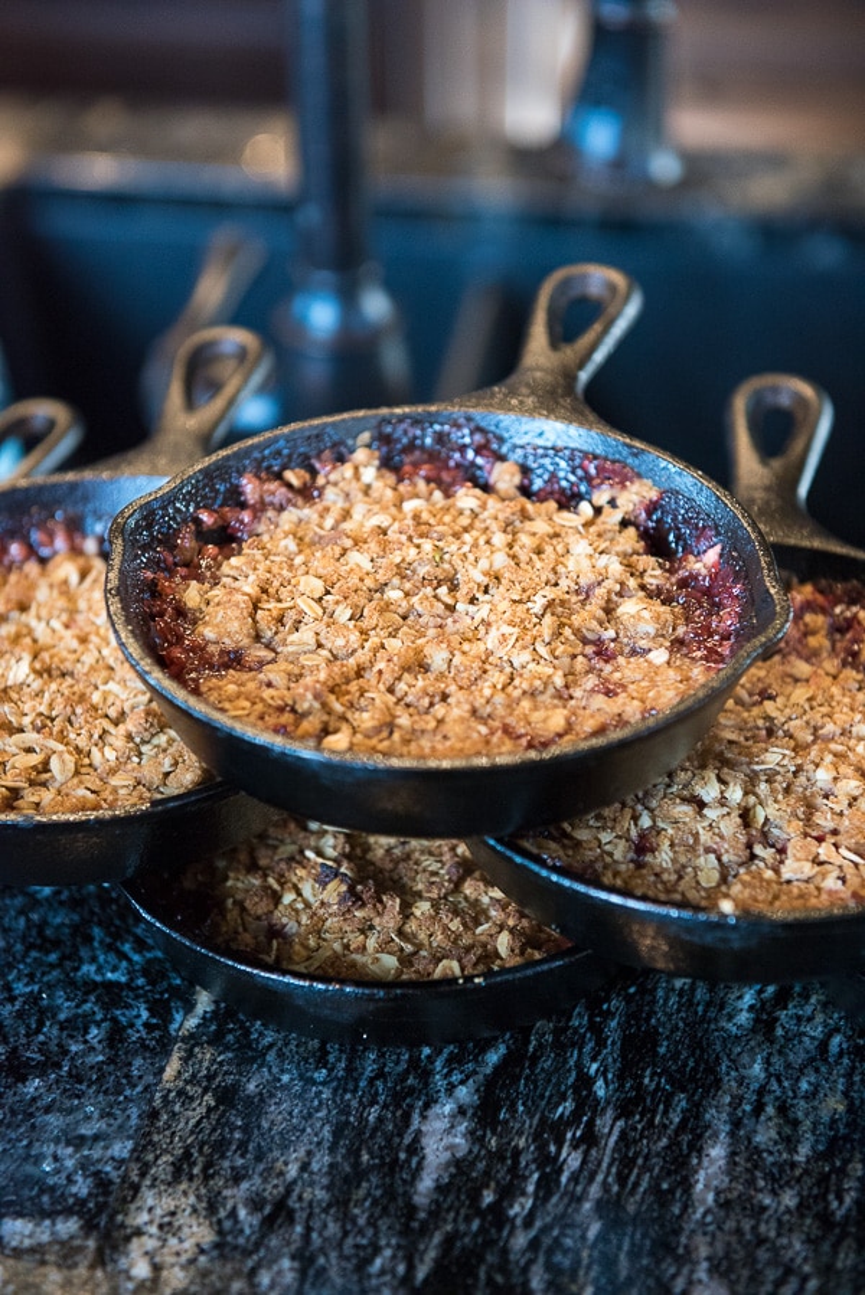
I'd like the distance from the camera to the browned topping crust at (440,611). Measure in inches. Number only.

18.5

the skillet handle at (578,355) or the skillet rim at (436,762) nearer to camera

skillet rim

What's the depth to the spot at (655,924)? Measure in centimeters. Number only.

43.2

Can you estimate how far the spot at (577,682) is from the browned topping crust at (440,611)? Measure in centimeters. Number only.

4.3

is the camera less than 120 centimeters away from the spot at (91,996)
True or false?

True.

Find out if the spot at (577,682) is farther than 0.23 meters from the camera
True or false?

True.

